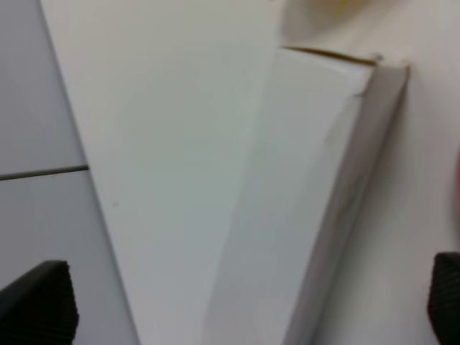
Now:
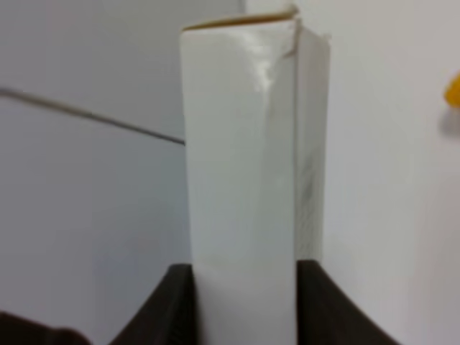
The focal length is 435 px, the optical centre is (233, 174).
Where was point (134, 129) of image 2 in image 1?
out of view
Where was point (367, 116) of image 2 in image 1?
[209, 50]
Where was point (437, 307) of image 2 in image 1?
[367, 277]
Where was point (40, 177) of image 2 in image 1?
out of view
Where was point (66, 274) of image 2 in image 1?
out of view
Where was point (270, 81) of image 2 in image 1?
moved
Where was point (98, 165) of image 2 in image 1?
out of view
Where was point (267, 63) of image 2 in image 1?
moved
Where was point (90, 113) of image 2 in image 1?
out of view
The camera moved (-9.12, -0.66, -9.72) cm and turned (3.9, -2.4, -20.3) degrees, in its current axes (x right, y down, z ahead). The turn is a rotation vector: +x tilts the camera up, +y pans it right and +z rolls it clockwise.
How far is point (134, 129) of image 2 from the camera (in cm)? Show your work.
In image 1: out of view, so can't triangulate
Estimated depth ≈ 35.7 cm
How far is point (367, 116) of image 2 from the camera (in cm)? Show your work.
In image 1: (209, 50)
Lens distortion: small
Corrected for the turn = (209, 50) rotated by (-3.9, 2.4, 20.3) degrees = (266, 83)
Parallax in x = 266 − 367 = -101 px
Pixels from centre = 266 − 233 = 33 px
Depth = (focal length × move right − pixels from centre × move ahead) / parallax = (435 × (-9.12) − 33 × (-9.72)) / (-101) = (-3967.2 − (-320.76)) / (-101) = -3646.44 / (-101) = 36.1 cm
